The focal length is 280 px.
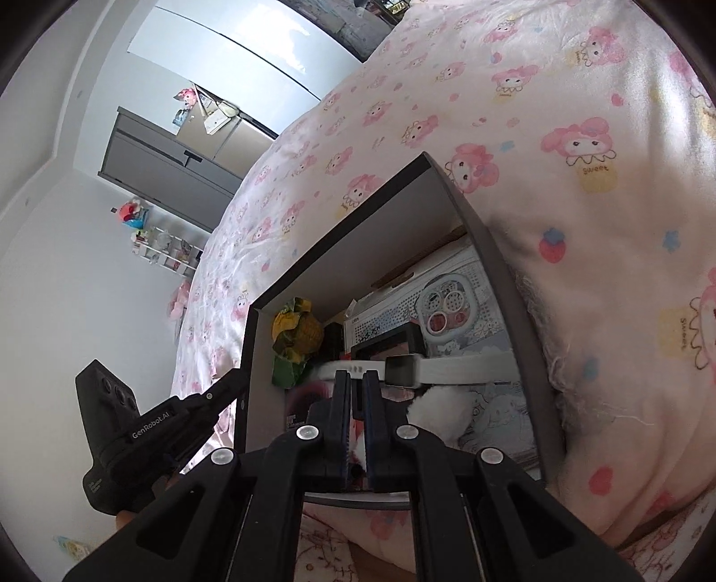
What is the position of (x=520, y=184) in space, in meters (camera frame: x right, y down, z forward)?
(0.166, -0.122, 0.219)

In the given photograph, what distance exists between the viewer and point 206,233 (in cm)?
271.5

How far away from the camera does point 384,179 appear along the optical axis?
0.405 metres

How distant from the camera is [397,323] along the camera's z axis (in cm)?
24.9

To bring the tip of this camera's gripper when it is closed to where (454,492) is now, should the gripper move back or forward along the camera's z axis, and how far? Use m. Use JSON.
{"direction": "back", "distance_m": 0.077}

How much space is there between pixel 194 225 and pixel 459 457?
10.659ft

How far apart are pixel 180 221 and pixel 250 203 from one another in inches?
88.44

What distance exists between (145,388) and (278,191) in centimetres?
204.8

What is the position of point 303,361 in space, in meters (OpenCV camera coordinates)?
(-0.059, 0.064, 0.314)

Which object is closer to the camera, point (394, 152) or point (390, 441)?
point (390, 441)

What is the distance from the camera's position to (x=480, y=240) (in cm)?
15.1

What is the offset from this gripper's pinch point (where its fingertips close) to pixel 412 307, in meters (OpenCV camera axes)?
(0.051, -0.036, 0.112)

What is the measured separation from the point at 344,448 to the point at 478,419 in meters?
0.117

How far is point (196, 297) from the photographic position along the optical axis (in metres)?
1.029

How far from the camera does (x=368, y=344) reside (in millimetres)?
251

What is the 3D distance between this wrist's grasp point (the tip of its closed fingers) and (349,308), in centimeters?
18.8

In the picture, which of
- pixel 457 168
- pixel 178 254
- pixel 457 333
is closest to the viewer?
pixel 457 333

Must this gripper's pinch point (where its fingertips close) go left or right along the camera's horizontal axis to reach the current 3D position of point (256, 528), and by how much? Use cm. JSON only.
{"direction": "left", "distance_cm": 2.2}

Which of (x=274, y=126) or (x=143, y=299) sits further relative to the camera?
(x=143, y=299)

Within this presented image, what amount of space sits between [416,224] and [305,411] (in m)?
0.234

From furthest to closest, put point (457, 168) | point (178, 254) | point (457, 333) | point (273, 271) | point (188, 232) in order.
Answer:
point (188, 232), point (178, 254), point (273, 271), point (457, 168), point (457, 333)

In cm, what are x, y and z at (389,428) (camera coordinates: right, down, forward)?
(1.1, 3.9, 8.1)

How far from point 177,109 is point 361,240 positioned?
2.487m

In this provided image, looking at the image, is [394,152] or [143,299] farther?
[143,299]

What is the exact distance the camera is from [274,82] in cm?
128.8

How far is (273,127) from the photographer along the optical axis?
5.188 feet

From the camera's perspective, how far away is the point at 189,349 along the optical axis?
2.754 ft
